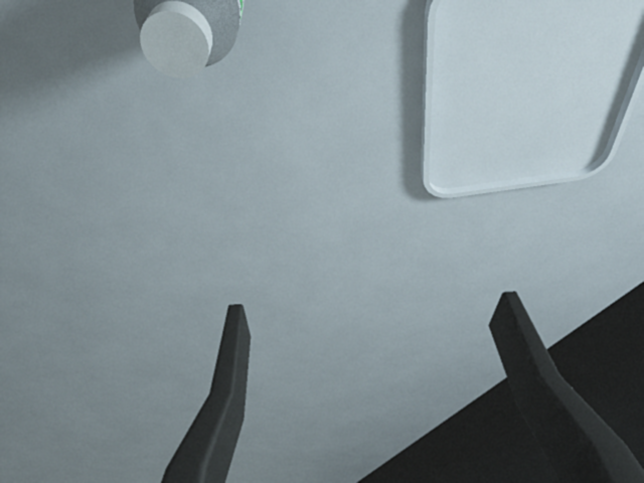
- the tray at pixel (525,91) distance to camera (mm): 347
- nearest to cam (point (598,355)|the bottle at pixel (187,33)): bottle at pixel (187,33)
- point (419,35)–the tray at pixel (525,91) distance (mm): 98
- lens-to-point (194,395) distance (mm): 683
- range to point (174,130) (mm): 359
